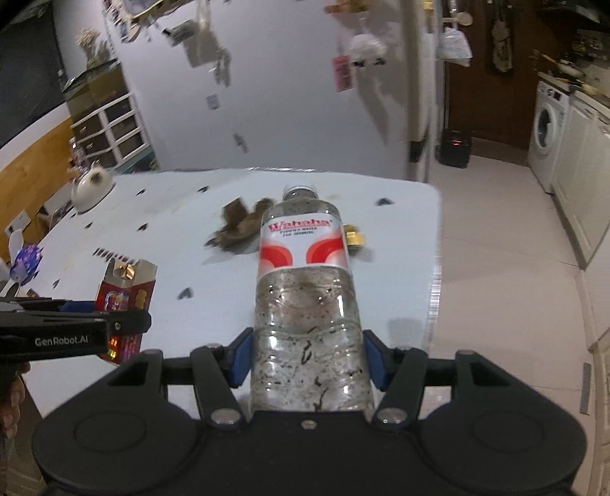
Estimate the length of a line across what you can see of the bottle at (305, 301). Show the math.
Physical size ≈ 4.7 cm
Edges: (255, 300), (357, 303)
Size in the image = √((357 - 255)² + (303 - 300)²) = 102 px
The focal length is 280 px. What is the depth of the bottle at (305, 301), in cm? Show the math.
Distance from the camera = focal length · physical size / size in the image = 280 · 4.7 / 102 = 12.9 cm
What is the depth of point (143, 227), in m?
0.571
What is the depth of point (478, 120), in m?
2.169
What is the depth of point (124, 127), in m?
0.959
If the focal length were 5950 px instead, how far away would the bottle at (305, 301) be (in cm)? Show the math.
Distance from the camera = focal length · physical size / size in the image = 5950 · 4.7 / 102 = 274.2 cm
